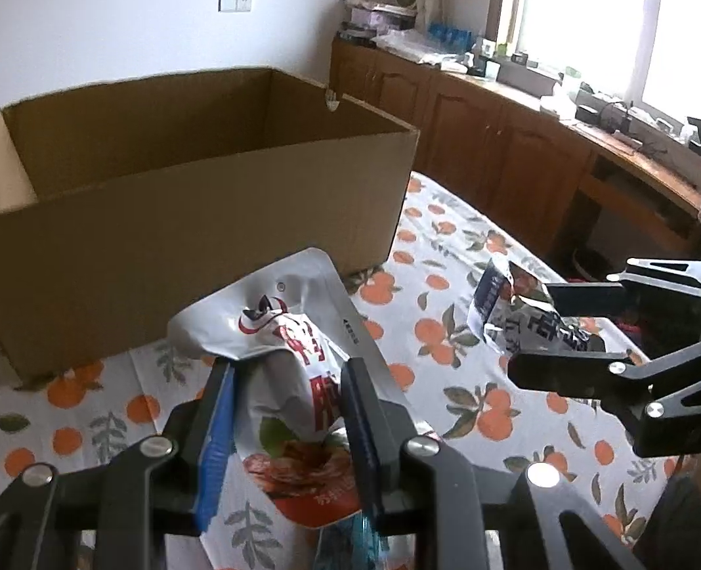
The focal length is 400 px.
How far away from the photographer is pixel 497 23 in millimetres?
1563

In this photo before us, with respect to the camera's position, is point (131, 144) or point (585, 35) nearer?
point (131, 144)

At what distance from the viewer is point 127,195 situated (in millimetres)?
169

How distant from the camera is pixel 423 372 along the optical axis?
271 millimetres

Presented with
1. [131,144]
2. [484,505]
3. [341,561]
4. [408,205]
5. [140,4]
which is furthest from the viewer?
[140,4]

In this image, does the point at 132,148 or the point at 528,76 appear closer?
the point at 132,148

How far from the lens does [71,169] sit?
0.325 metres

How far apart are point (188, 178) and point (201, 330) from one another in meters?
0.104

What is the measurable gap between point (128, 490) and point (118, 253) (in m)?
0.160

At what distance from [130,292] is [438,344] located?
21.4cm

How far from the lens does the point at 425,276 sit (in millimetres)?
355

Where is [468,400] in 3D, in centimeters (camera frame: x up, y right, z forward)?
(-7.8, 8.2, 25.8)

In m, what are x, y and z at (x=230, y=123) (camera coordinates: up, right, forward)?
(0.181, -0.131, 0.410)

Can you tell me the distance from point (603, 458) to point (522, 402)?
8.1cm

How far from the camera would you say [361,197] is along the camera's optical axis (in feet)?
0.917

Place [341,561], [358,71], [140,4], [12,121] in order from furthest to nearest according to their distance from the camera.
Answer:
[358,71] > [140,4] > [12,121] > [341,561]

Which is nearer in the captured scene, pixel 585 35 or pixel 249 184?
pixel 249 184

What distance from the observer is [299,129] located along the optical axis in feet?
1.283

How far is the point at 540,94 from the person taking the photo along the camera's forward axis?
151.0 cm

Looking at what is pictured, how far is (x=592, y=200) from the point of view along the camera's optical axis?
128.5 centimetres

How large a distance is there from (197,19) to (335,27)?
0.794m

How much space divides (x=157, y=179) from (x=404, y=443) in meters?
0.164

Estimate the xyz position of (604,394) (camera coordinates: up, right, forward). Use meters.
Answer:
(-0.043, 0.101, 0.131)
